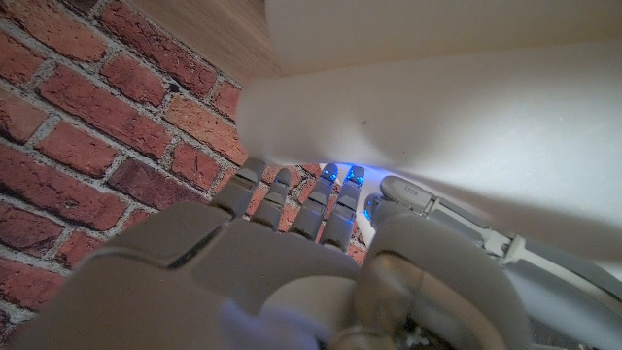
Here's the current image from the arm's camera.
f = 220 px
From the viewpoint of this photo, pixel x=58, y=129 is 0.301 meters away.
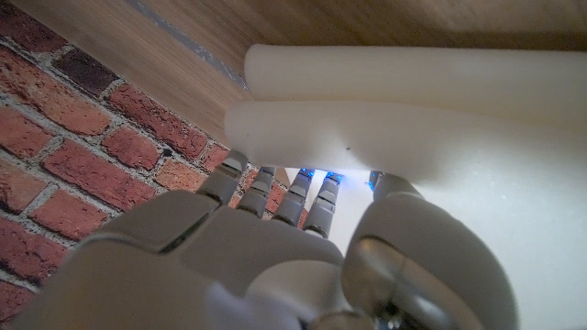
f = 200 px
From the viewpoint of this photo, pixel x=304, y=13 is 0.114 meters away.
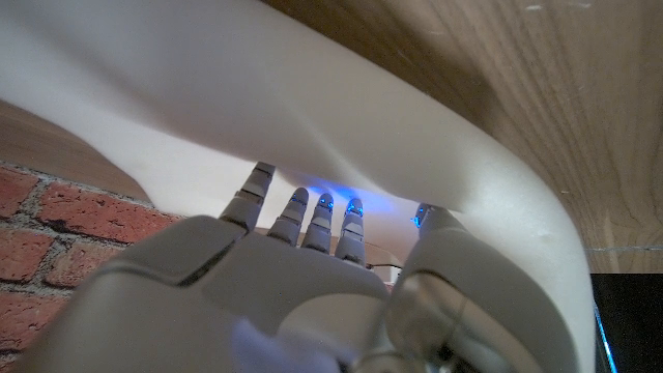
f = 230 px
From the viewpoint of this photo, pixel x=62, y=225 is 0.333 meters away.
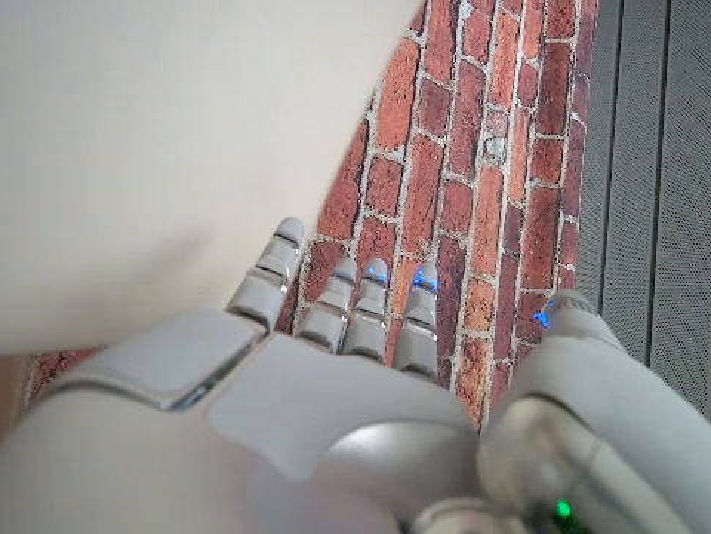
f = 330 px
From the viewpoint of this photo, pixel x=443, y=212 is 0.555 meters away.
